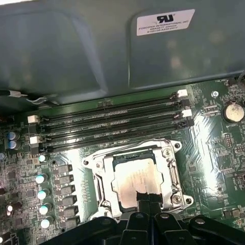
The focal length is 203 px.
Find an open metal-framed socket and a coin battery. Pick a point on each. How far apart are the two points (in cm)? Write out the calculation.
Open metal-framed socket: at (171, 153), depth ≈ 20.6 cm
Coin battery: at (234, 111), depth ≈ 21.3 cm
Gap across the image ≈ 8.0 cm
Depth gap = 21.3 - 20.6 = 0.7 cm
Total distance = √(gap across the image² + depth gap²) = √(8.0² + 0.7²) = 8.0 cm
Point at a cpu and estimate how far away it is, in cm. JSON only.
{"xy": [132, 179], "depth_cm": 19.8}
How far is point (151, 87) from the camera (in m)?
0.214
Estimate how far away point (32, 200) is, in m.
0.200
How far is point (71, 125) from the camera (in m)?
0.210
